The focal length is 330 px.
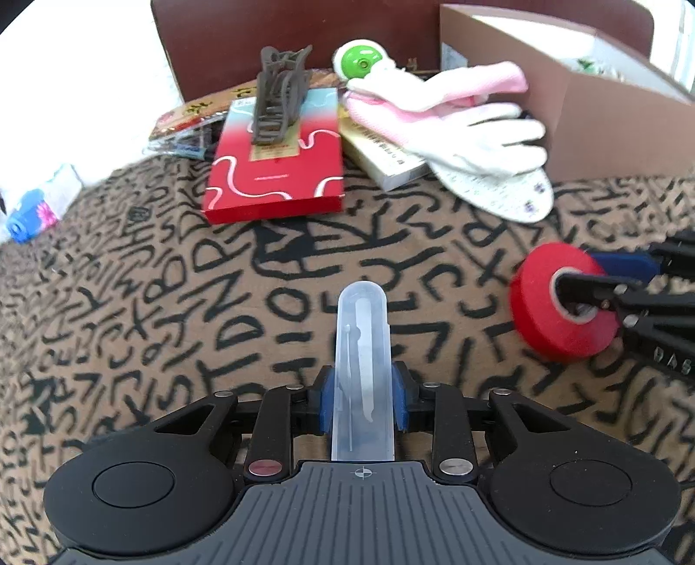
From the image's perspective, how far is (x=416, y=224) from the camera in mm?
229

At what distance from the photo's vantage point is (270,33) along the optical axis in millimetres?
303

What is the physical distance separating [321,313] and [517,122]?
22.0 centimetres

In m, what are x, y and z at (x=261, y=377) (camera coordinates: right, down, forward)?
(-0.058, 0.047, 0.177)

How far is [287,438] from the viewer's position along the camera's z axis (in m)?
0.073

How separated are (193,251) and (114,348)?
10.3 cm

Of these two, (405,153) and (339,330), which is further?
(405,153)

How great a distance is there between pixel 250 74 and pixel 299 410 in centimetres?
43.8

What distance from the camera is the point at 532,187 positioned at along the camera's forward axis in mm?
219

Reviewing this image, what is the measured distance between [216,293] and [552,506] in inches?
8.82

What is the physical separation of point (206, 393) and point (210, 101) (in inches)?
12.28

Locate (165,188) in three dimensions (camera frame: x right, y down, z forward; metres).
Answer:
(-0.219, -0.121, 0.301)

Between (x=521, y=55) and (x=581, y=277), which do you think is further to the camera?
(x=521, y=55)

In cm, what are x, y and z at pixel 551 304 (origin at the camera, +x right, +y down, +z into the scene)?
(10.6, 0.4, 16.0)

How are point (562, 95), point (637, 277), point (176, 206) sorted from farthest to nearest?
1. point (176, 206)
2. point (562, 95)
3. point (637, 277)

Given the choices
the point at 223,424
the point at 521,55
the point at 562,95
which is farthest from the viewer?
the point at 521,55

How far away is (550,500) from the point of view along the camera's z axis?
4.5 cm

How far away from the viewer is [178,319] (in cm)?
20.5

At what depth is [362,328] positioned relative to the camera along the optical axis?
162 millimetres

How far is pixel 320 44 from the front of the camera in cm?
33.0

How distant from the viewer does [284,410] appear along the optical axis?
8.7cm

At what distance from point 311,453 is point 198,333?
11.1 centimetres
